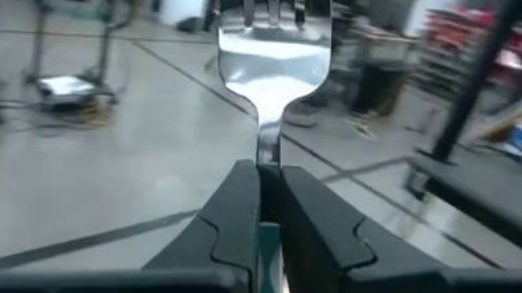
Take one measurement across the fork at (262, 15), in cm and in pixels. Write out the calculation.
Physical size ~ 3.1 cm
Opposite edges: (220, 15), (330, 15)
Apparent size = 330 - 220 = 110 px
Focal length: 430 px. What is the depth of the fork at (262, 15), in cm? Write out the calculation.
Distance = focal length * physical size / apparent size = 430 * 3.1 / 110 = 12.1 cm
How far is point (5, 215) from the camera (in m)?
1.946
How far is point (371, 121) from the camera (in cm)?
451.7
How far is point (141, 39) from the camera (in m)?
5.569
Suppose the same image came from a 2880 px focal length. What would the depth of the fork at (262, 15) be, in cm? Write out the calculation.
Distance = focal length * physical size / apparent size = 2880 * 3.1 / 110 = 81.2 cm
